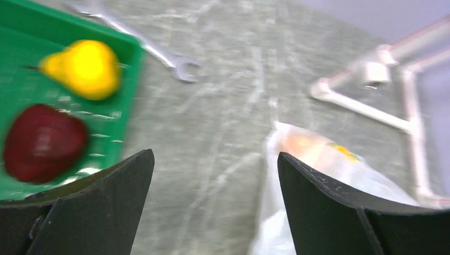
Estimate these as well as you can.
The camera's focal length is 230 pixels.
[request] Moving sideways, through which edge could the plastic bag near column 293, row 140 leave the frame after the shorter trip: left or right?
[reply] Right.
[request] If you ran np.fliplr on the photo, which side would the plastic bag near column 293, row 140 appear on, right or left?
[reply] Left.
